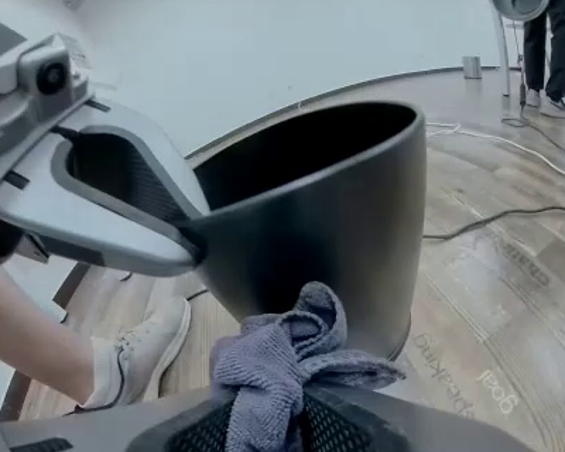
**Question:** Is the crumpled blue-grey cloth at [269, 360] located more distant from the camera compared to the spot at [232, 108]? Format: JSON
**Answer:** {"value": false}

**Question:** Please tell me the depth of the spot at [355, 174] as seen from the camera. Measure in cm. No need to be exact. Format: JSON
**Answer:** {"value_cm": 8}

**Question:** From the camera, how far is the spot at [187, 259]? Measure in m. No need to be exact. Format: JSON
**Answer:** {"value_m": 0.09}

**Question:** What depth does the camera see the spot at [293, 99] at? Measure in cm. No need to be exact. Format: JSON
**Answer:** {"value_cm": 313}

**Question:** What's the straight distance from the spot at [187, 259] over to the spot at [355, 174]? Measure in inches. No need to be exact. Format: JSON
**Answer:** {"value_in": 3}

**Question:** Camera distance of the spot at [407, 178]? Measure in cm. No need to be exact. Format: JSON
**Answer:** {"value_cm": 9}

